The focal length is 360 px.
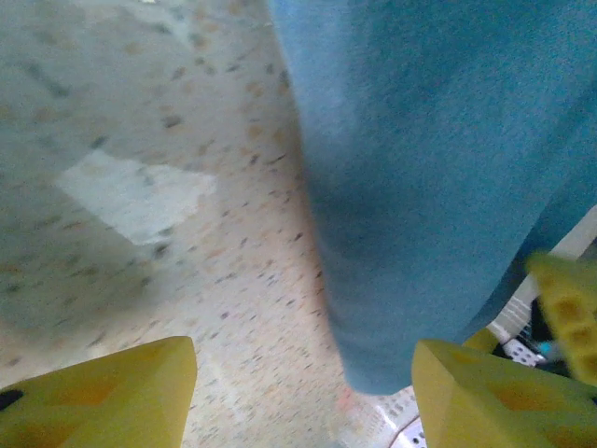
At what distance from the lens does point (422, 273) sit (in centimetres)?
11.6

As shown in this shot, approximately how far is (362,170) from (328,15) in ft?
0.11

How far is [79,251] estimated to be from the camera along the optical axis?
78 millimetres

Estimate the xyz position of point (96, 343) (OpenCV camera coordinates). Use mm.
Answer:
(-54, 32, 96)

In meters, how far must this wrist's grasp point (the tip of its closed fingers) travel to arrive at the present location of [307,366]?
0.10

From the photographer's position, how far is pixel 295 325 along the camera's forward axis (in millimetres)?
153

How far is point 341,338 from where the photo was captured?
147 millimetres

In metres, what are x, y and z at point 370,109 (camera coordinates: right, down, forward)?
(0.015, -0.023, 0.074)

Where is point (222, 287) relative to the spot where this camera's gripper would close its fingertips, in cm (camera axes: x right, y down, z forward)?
(-2.5, -1.5, 1.8)

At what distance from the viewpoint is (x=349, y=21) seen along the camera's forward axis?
0.06 m

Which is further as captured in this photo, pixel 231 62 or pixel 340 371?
pixel 340 371

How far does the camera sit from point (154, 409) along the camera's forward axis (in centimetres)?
7.1

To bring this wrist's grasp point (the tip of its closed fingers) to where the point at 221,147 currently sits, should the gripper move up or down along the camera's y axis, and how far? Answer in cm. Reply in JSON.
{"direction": "up", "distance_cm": 5.2}

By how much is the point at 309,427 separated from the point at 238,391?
0.414 ft

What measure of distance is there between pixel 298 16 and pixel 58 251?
6.7cm

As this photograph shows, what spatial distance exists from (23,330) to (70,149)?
0.05 metres

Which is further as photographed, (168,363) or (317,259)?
(317,259)

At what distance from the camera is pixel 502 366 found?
0.241 feet

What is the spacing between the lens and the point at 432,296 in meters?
0.13

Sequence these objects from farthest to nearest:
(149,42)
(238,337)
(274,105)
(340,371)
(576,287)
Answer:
(340,371), (576,287), (238,337), (274,105), (149,42)

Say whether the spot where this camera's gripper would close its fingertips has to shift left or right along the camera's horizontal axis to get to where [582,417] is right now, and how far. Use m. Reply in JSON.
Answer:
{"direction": "right", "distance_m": 0.044}

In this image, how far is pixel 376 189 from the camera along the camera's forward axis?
0.290 ft

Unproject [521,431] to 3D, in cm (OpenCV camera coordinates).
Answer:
(3.4, 3.1, 5.4)

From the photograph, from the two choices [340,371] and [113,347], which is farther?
[340,371]

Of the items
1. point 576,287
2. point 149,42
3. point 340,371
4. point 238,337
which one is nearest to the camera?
point 149,42

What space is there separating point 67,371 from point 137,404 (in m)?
0.02

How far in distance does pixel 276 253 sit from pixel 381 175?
4.6 centimetres
